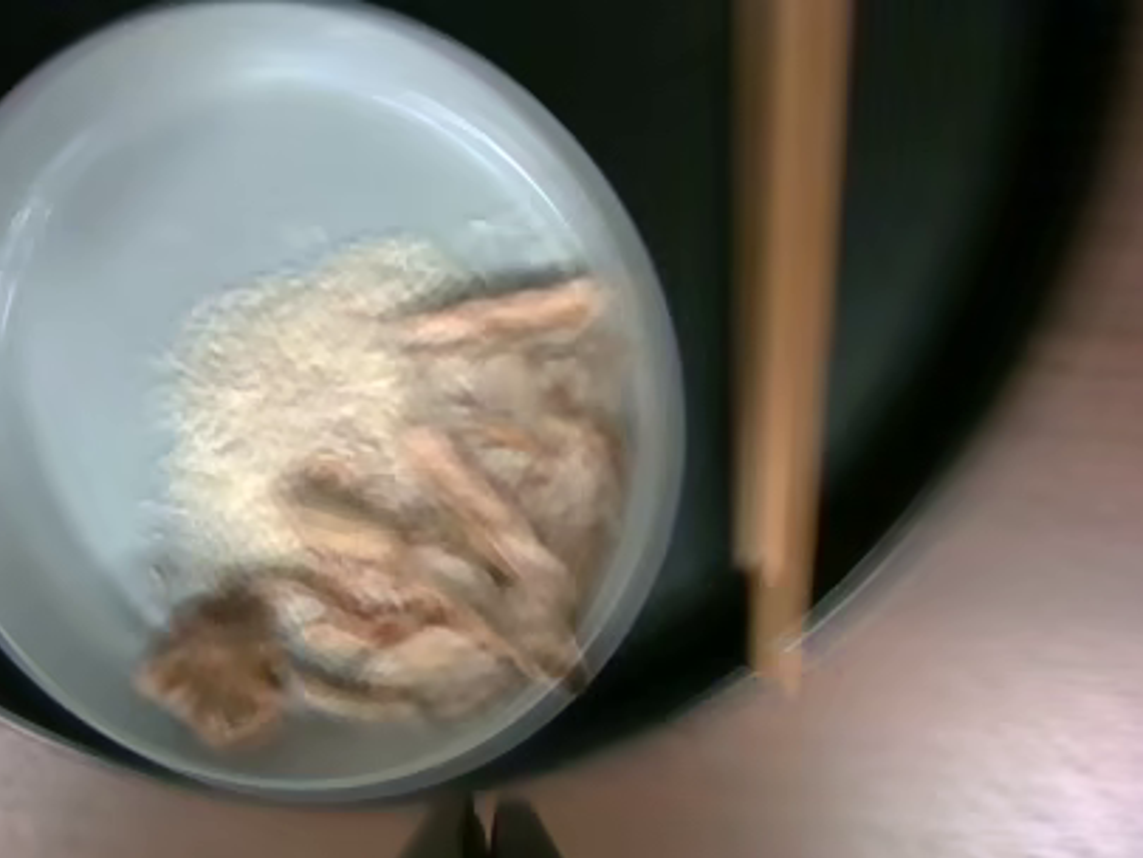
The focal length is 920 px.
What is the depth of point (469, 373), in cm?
22.9
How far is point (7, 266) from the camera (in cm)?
23.9
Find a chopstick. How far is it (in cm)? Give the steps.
Position in the image: (788, 215)
Opposite edges: (740, 342), (828, 342)
Size in pixels = 828 - 740 = 88 px
Actual size ~ 2.0 cm
Distance from the camera = focal length * actual size / size in pixels = 920 * 2.0 / 88 = 20.9 cm
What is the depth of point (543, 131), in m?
0.21
